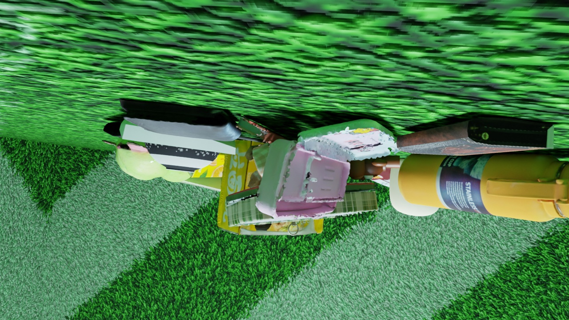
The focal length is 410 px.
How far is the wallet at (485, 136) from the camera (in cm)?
34.8
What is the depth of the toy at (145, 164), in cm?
81.6
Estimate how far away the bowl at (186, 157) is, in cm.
62.7
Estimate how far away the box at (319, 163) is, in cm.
44.5
